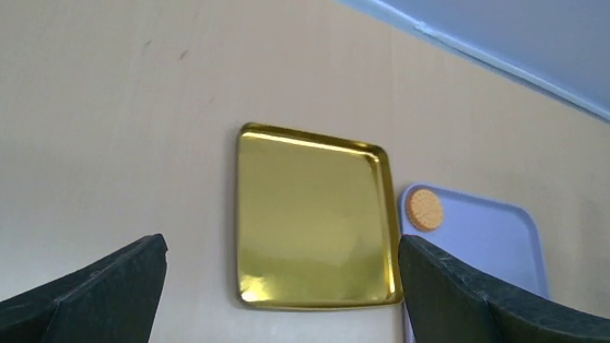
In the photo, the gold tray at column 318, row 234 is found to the right of the gripper.
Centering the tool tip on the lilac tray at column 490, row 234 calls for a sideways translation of 24.2 cm to the right.
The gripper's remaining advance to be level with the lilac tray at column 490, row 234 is 21.0 cm.
